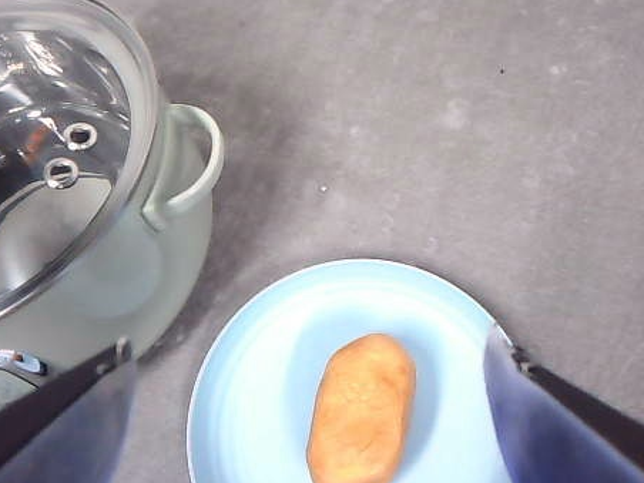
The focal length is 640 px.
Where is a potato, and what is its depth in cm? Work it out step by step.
Location: (364, 399)
Endpoints: (315, 408), (406, 426)
Apparent size = √((406 − 315)² + (426 − 408)²) = 93 px
Physical size ≈ 4.9 cm
Depth = focal length × physical size ÷ apparent size = 640 × 4.9 ÷ 93 = 33.7 cm
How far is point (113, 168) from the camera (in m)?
0.45
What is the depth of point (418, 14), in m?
0.54
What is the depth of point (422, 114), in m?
0.49
